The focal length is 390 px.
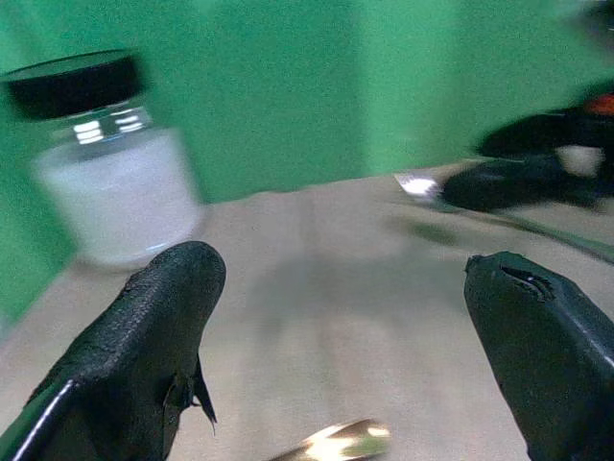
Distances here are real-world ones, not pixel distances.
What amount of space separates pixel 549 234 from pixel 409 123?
0.547 feet

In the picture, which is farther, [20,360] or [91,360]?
[20,360]

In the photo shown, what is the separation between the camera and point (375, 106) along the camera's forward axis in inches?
15.00

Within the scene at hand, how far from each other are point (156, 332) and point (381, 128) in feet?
1.184

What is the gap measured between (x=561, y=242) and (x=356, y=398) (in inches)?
7.88

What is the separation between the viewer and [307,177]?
419mm

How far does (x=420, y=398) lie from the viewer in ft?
0.687

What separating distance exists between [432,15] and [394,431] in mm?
329

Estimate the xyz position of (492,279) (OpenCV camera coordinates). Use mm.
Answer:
(41, 11, 87)

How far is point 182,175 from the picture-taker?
1.187 ft

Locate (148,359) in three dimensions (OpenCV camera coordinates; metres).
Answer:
(-0.027, 0.022, 0.065)

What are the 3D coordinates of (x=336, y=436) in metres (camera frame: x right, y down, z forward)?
(0.013, 0.105, 0.198)

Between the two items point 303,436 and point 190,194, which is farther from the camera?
point 190,194

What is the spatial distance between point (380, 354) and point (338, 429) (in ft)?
0.174

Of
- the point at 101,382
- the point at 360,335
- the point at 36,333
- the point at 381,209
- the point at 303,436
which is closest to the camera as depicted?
the point at 101,382

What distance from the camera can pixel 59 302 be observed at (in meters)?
0.319

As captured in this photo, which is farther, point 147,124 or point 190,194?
point 190,194

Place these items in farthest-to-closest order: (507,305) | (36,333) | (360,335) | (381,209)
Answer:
(381,209) → (36,333) → (360,335) → (507,305)

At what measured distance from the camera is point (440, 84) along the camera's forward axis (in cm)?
37.2

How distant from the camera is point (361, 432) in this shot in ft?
0.648

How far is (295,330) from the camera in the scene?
0.263 meters

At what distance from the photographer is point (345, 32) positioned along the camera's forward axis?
0.344 m

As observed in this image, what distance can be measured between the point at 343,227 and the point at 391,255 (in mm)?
60
